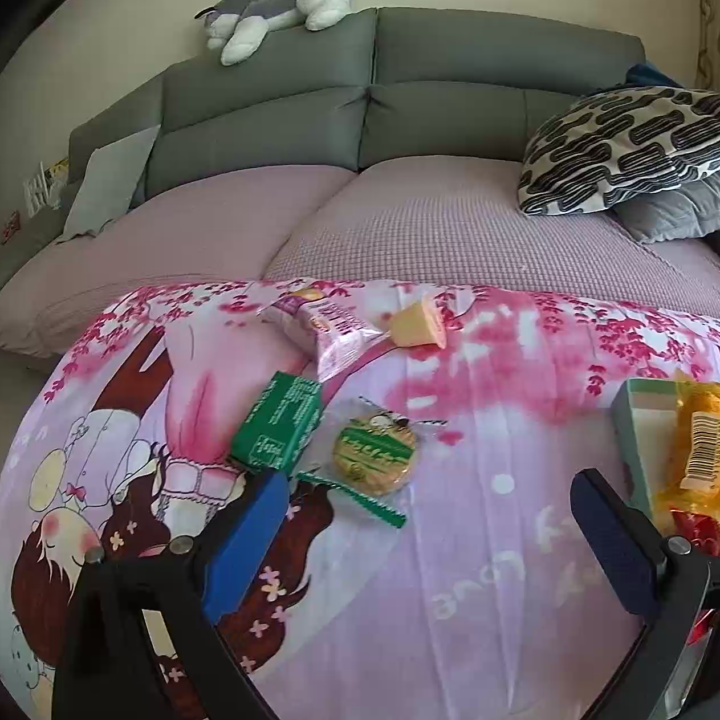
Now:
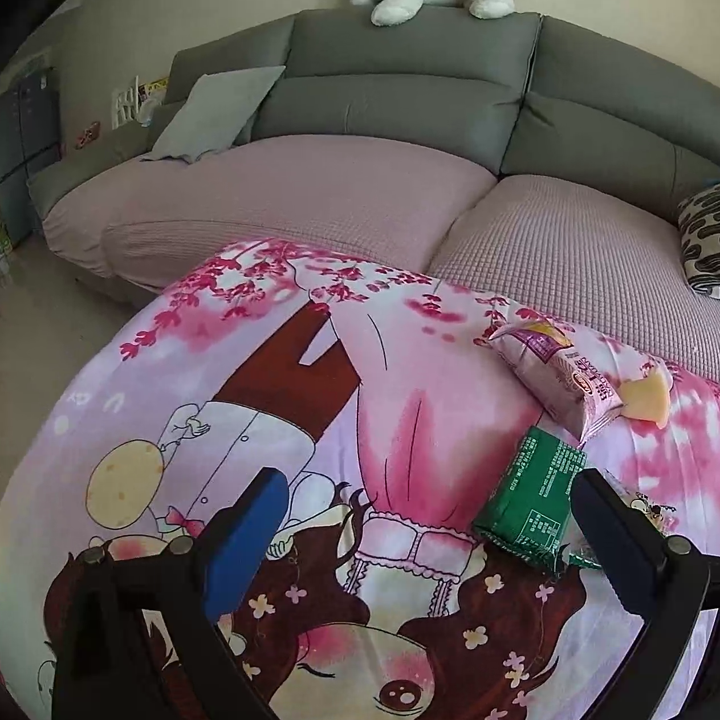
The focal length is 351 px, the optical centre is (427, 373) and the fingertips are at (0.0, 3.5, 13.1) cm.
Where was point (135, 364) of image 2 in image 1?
[53, 404]
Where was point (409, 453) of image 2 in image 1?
[196, 413]
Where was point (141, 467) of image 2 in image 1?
[55, 465]
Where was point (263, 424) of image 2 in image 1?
[115, 417]
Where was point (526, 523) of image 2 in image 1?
[254, 446]
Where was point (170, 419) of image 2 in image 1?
[70, 431]
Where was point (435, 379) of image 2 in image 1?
[224, 357]
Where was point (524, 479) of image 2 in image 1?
[259, 412]
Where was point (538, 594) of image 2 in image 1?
[287, 512]
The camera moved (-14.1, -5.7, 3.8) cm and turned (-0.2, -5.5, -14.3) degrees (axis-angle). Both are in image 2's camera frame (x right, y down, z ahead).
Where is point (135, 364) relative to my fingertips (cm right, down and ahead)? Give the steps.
Same point in image 1: (53, 404)
Lens distortion: too large to triangulate
Depth ≈ 19.8 cm
Right of the camera ≈ -22.2 cm
Down from the camera ≈ -0.7 cm
Offset = (right, down, depth) - fingertips = (-22.2, -0.7, 19.8) - (0.0, 3.5, 13.1) = (-22.2, -4.2, 6.7) cm
If I closed now, would that point be between the fingertips? no
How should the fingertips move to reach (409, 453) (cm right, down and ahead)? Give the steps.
Same point in image 1: (196, 413)
Lens distortion: too large to triangulate
Depth ≈ 19.7 cm
Right of the camera = (x - centre x) × depth / focal length = (409 - 427) × 19.7 / 351 = -1.0 cm
Down from the camera = (y - centre y) × depth / focal length = (453 - 373) × 19.7 / 351 = 4.5 cm
Offset = (right, down, depth) - fingertips = (-1.0, 4.5, 19.7) - (0.0, 3.5, 13.1) = (-1.0, 1.0, 6.6) cm
If I closed now, would that point be between the fingertips? no
